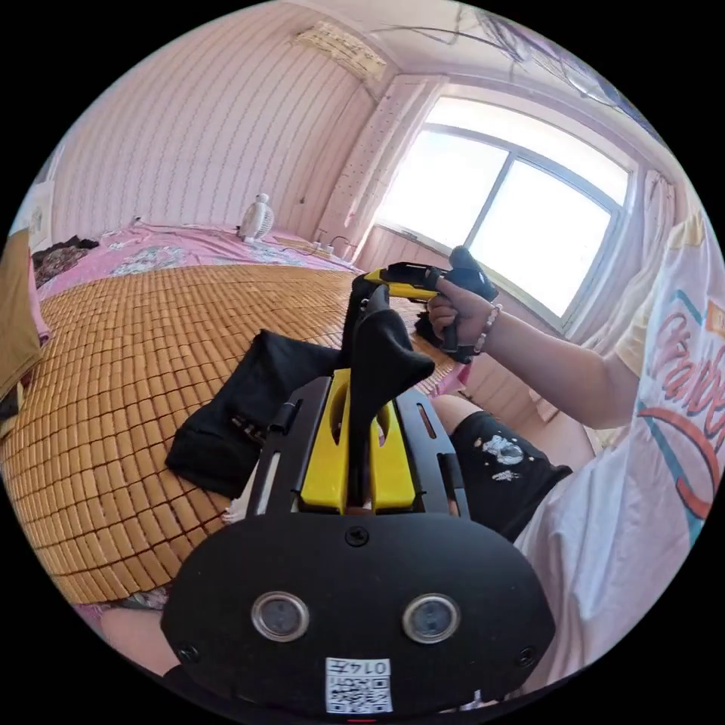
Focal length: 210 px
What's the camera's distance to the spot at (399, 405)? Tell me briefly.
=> That's 9.5 cm.
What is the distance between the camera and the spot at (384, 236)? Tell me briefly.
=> It's 160.8 cm away.
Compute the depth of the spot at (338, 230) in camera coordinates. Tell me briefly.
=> I'd estimate 175.6 cm.
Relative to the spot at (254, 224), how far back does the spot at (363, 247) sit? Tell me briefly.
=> Roughly 86.3 cm farther from the camera.
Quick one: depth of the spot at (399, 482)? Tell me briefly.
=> I'd say 6.5 cm.
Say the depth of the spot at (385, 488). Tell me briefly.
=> About 6.3 cm.
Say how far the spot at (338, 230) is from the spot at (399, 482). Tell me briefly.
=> About 218.2 cm apart.
